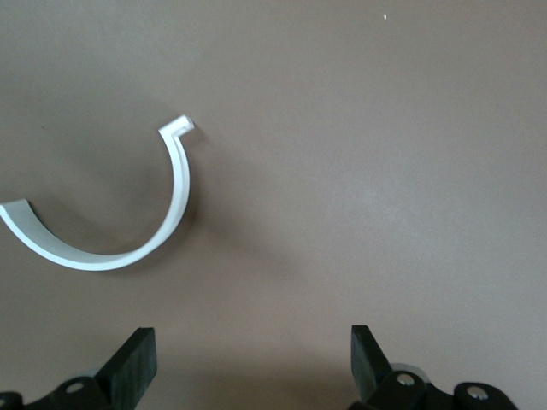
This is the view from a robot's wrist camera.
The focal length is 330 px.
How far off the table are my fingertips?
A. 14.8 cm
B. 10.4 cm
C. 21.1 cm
A
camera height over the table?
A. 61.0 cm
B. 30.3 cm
B
